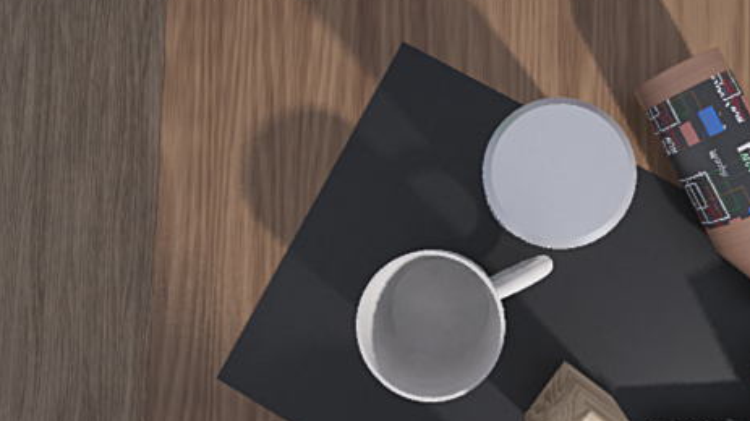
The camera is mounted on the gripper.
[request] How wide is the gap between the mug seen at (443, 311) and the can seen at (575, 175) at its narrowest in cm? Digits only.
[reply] 0.7
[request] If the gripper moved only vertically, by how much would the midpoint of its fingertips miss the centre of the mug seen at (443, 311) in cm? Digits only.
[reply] 2.4
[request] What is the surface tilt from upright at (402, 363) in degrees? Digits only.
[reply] 6
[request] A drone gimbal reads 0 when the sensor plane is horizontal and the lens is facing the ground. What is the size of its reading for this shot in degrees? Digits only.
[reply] 10
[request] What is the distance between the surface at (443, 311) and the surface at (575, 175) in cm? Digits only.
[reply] 15.1
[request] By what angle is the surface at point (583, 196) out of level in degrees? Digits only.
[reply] 0
